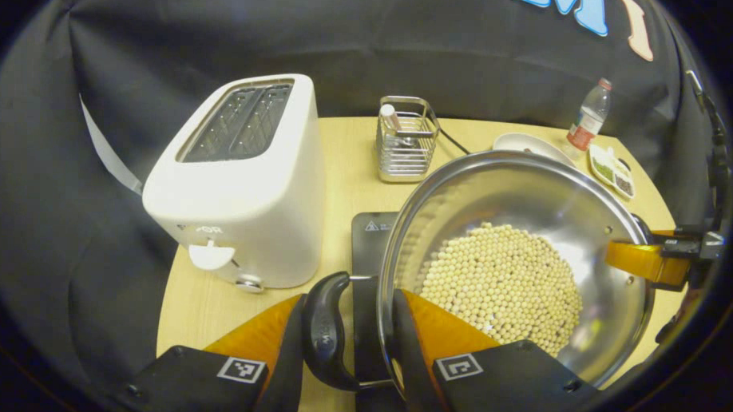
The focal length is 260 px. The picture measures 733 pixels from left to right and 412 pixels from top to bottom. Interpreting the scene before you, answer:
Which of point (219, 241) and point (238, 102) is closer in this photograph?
point (219, 241)

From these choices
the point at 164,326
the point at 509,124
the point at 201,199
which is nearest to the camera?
the point at 201,199

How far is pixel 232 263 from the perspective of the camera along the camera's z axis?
182 mm

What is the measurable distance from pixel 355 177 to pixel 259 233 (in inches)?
9.79

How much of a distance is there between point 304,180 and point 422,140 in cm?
22.3

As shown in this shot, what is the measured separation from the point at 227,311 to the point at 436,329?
24.6 cm

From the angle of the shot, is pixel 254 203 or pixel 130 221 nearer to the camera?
pixel 254 203

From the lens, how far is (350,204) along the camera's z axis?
13.89 inches

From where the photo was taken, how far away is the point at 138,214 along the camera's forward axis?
0.376 metres

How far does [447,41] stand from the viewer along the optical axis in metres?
0.352

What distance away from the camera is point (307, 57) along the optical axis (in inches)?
14.09

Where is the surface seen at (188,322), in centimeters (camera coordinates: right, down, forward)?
(-20.7, 16.9, 22.0)

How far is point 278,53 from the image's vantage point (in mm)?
341

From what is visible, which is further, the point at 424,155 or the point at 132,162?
the point at 132,162

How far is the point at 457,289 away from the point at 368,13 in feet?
1.461

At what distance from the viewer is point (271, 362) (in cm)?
7.7

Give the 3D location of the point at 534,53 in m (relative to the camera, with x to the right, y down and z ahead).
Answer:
(0.372, -0.348, 0.358)

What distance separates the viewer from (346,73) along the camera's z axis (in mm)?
400

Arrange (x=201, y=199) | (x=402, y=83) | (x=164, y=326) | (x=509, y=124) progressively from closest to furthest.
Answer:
(x=201, y=199) → (x=164, y=326) → (x=402, y=83) → (x=509, y=124)

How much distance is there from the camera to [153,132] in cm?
41.5

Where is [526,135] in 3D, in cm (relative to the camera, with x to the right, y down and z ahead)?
(34.5, -15.8, 44.6)

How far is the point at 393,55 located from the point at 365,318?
17.62 inches

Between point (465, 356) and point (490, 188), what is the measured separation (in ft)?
0.639
